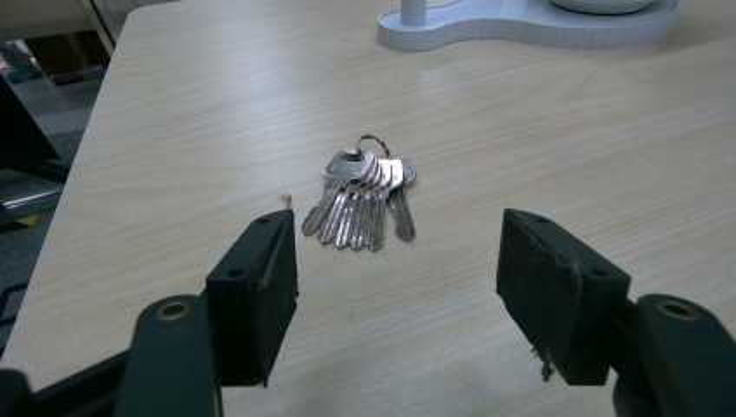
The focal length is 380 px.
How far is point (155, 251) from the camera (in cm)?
16.2
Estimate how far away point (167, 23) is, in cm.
37.6
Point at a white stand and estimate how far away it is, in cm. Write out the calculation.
Pixel: (417, 28)
Edges: (379, 26), (669, 26)
Size in pixels = 669 - 379 = 290 px
Physical size ≈ 22.6 cm
Depth = focal length × physical size / size in pixels = 380 × 22.6 / 290 = 29.6 cm
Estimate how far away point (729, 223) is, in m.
0.16
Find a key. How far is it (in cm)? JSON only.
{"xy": [346, 169], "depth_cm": 18.8}
